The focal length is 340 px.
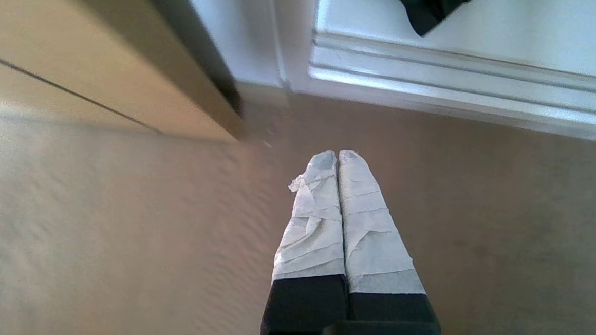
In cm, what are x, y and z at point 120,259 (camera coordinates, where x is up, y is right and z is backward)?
(-18.1, -34.7, -64.9)

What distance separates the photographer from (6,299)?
25.12 inches

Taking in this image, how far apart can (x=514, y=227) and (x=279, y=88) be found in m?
0.554

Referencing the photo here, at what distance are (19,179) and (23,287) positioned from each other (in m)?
0.212

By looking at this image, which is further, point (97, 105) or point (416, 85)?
point (416, 85)

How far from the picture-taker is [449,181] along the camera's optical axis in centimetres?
67.5

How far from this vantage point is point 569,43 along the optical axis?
2.039 ft

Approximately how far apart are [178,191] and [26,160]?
307 mm

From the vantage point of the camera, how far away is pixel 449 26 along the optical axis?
2.044 ft

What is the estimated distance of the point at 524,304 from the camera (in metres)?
0.659

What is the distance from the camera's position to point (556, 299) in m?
0.661

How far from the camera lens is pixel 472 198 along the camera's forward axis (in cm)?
67.4

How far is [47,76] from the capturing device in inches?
12.90

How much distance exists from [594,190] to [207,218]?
800mm

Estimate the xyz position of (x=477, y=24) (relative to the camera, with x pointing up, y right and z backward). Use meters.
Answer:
(0.268, 0.337, -0.623)

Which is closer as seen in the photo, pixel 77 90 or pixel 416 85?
pixel 77 90
